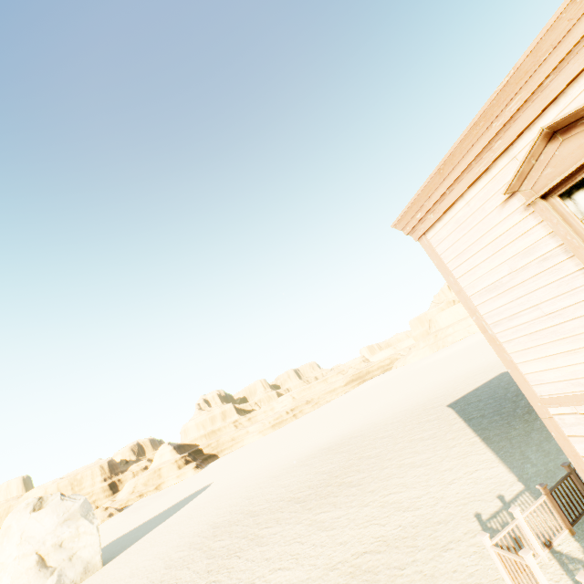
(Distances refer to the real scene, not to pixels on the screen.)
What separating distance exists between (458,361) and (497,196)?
48476 mm

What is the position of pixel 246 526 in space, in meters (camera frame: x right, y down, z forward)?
(-2.64, 13.69, 17.08)

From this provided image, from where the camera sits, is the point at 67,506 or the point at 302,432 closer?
the point at 67,506

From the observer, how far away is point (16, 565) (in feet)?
68.8

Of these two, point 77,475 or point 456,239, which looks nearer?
point 456,239

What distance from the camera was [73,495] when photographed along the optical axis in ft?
85.7

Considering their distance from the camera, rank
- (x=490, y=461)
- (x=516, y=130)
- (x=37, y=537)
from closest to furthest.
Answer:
(x=516, y=130)
(x=490, y=461)
(x=37, y=537)

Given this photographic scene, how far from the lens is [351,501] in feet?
44.7

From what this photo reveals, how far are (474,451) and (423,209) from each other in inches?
508

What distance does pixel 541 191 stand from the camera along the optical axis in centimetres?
330

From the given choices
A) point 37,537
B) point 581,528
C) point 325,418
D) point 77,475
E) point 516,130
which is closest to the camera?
point 516,130

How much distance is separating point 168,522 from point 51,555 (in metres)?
9.42

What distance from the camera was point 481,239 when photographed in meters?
4.16

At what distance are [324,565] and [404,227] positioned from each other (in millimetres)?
11245

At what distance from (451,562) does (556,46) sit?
10.3 meters

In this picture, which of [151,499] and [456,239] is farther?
[151,499]

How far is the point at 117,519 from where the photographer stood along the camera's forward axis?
4753 centimetres

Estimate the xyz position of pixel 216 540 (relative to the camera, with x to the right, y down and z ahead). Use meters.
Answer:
(-4.40, 14.53, 17.06)

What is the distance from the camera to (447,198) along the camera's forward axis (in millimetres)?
4363

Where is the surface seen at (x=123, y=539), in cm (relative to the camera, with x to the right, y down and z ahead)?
(-1787, 2630, 3100)

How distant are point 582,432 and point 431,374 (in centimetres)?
4650

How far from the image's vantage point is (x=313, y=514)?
14.3 metres

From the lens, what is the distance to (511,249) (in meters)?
3.83
